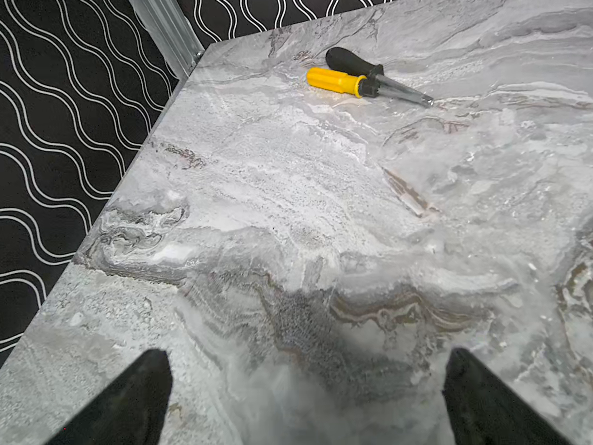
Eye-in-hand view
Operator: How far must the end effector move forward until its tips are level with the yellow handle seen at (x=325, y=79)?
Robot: 273 mm.
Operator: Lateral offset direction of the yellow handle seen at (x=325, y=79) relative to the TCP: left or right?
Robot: Right.
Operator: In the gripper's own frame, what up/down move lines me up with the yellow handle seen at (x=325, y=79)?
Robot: Up: 29 mm.
